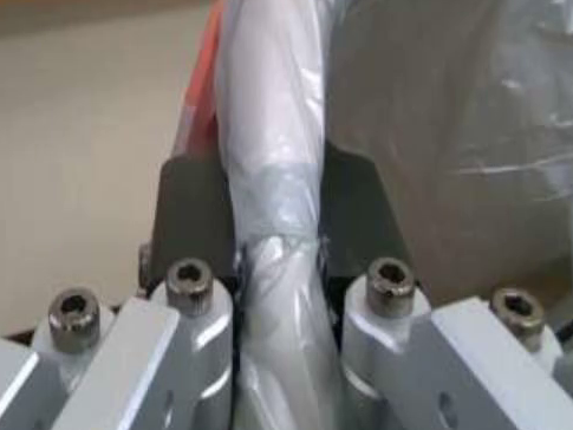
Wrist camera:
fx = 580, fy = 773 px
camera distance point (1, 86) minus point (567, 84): 0.09 m
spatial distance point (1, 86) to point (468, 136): 0.20 m
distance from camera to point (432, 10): 0.14 m
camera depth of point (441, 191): 0.19 m
